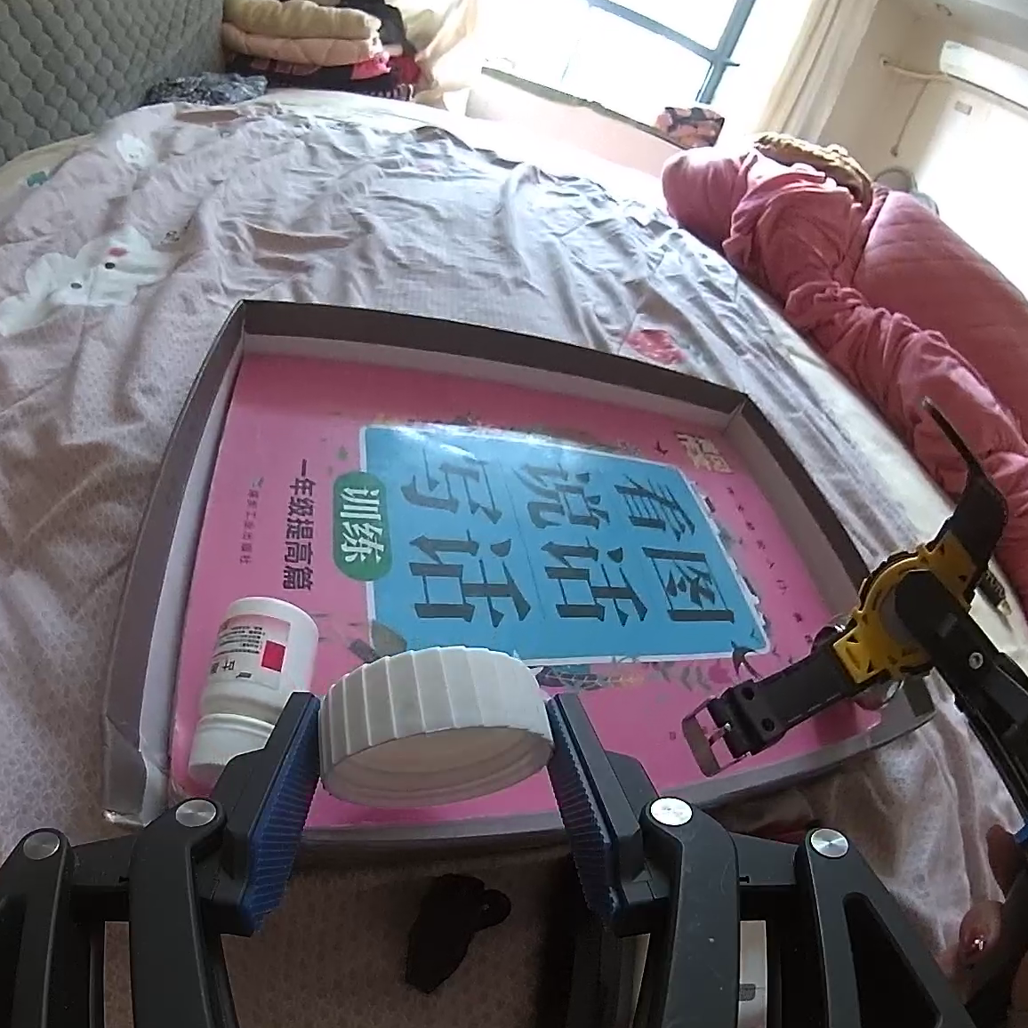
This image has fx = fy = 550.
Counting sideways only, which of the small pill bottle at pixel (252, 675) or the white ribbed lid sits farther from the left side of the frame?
the white ribbed lid

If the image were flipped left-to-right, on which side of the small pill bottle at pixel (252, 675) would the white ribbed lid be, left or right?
left

